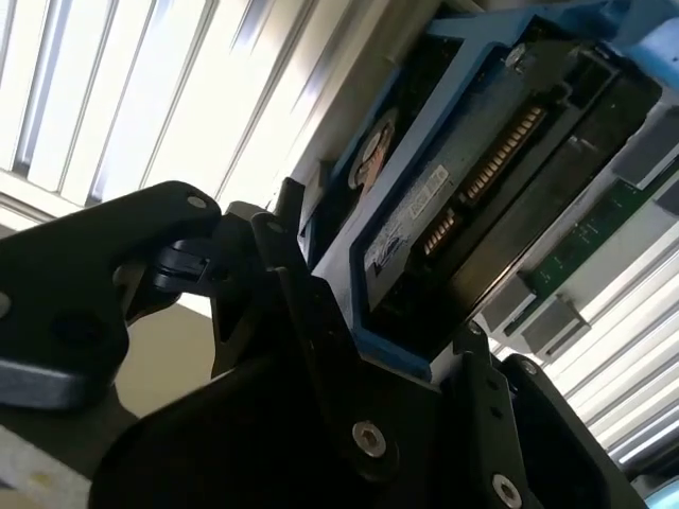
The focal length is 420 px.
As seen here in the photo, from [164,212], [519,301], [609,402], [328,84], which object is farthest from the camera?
[609,402]

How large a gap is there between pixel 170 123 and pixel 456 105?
17.0 centimetres

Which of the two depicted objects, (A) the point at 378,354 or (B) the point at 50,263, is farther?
(A) the point at 378,354

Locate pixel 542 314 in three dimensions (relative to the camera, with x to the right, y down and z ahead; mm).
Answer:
(131, 36, 269)

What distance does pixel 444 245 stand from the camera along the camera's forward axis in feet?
0.291

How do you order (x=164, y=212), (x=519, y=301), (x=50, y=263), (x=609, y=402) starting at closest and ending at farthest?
(x=50, y=263) → (x=164, y=212) → (x=519, y=301) → (x=609, y=402)

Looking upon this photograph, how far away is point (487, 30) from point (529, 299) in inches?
6.92

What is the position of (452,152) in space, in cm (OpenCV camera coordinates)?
(2.5, -2.4, 9.3)

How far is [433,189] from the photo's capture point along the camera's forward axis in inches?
3.71

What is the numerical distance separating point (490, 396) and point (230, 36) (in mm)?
195

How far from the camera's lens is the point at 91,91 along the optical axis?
0.695 ft

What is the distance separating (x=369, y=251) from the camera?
110mm

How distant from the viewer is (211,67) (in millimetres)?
206

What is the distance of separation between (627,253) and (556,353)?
0.245 feet

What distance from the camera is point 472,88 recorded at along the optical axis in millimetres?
99

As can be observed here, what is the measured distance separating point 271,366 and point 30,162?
23.5 cm

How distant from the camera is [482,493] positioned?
62 mm

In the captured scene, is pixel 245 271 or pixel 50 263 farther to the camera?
pixel 245 271

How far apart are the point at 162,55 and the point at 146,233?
16.2cm

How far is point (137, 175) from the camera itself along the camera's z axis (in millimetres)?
234

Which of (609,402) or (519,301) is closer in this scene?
(519,301)

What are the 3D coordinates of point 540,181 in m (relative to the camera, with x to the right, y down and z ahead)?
(0.038, -0.014, 0.078)

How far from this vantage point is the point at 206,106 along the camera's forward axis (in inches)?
8.50
